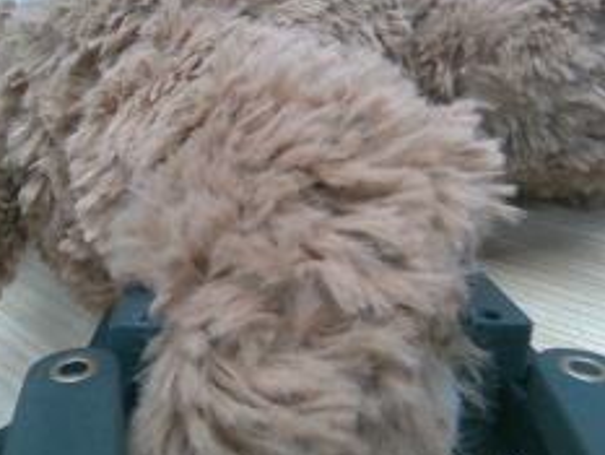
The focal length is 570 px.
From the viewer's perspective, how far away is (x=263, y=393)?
0.210 feet

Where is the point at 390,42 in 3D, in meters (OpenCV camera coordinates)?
(0.023, -0.049, 0.153)

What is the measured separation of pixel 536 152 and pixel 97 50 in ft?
0.412

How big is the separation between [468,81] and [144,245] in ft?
0.397

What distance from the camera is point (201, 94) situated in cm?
8.9

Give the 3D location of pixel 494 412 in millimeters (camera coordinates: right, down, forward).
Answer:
(26, 26, 81)

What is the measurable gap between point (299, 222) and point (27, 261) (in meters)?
0.215

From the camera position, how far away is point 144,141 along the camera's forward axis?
89 mm

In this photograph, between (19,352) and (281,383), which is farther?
(19,352)

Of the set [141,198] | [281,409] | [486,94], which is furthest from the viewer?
[486,94]

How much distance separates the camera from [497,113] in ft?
0.556

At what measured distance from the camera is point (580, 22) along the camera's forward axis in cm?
15.9

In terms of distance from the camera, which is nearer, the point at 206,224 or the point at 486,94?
the point at 206,224

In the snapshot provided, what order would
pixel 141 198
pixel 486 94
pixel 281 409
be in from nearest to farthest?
pixel 281 409 < pixel 141 198 < pixel 486 94

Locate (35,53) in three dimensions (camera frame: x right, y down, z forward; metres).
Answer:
(-0.059, -0.038, 0.120)

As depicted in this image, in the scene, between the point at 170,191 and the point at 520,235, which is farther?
the point at 520,235

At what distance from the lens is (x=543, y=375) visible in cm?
7.2

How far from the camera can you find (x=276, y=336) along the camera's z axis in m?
0.068

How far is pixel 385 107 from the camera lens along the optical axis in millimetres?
85

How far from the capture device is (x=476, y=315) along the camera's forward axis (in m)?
0.080

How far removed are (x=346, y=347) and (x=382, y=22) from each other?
10.7 cm

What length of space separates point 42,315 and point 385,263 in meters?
0.187
